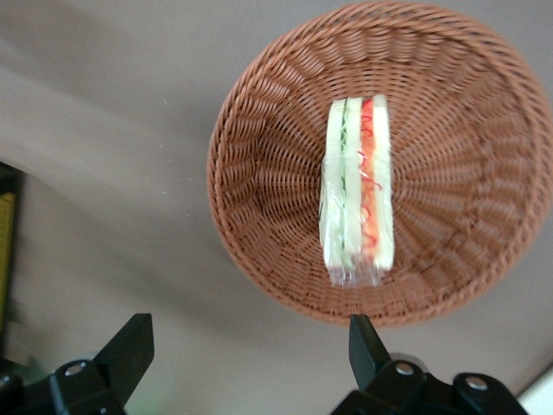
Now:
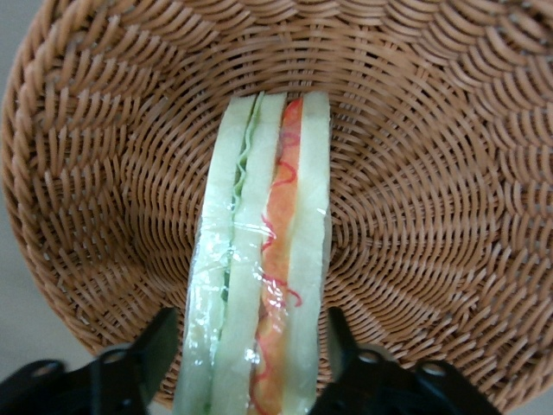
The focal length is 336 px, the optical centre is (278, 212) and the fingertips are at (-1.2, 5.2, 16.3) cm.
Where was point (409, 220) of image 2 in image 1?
[430, 167]
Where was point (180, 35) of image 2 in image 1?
[306, 70]
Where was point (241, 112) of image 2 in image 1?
[339, 107]
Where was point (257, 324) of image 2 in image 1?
[361, 198]
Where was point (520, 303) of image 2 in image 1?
[499, 214]
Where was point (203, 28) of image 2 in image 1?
[317, 66]
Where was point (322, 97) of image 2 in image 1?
[382, 97]
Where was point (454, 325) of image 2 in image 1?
[462, 237]
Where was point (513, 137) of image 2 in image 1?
[484, 116]
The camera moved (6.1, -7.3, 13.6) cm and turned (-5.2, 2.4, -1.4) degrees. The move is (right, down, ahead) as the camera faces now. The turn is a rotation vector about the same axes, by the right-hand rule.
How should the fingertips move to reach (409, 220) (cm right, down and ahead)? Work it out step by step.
Same point in image 1: (430, 167)
Lens distortion: small
Without the rotation = (430, 167) rotated by (5.2, -2.4, 1.4) degrees = (417, 140)
Parallax in y = 140 − 220 = -80 px
Pixels from centre = 140 − 212 = -72 px
Depth = (focal length × move down − pixels from centre × move ahead) ÷ parallax = (336 × (-7.3) − (-72) × 13.6) ÷ (-80) = (-2452.8 − (-979.2)) ÷ (-80) = -1473.6 ÷ (-80) = 18.4 cm
Right of the camera = (x − centre x) × depth ÷ focal length = (409 − 278) × 18.4 ÷ 336 = 7.2 cm
Down from the camera = (y − centre y) × depth ÷ focal length = (220 − 212) × 18.4 ÷ 336 = 0.4 cm
From the fingertips = (right, down, depth) − fingertips = (7.2, 0.4, 18.4) − (-1.2, 5.2, 16.3) = (8.4, -4.8, 2.1) cm
Between the fingers? no
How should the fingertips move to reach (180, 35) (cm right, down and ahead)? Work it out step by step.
Same point in image 1: (306, 70)
Lens distortion: small
Without the rotation = (306, 70) rotated by (5.2, -2.4, 1.4) degrees = (297, 34)
Parallax in x = 297 − 180 = 117 px
Pixels from centre = 297 − 278 = 19 px
Depth = (focal length × move right − pixels from centre × move ahead) ÷ parallax = (336 × 6.1 − 19 × 13.6) ÷ 117 = (2049.6 − 258.4) ÷ 117 = 1791.2 ÷ 117 = 15.3 cm
Right of the camera = (x − centre x) × depth ÷ focal length = (180 − 278) × 15.3 ÷ 336 = -4.5 cm
Down from the camera = (y − centre y) × depth ÷ focal length = (35 − 212) × 15.3 ÷ 336 = -8.1 cm
From the fingertips = (right, down, depth) − fingertips = (-4.5, -8.1, 15.3) − (-1.2, 5.2, 16.3) = (-3.3, -13.3, -1.0) cm
Between the fingers? no
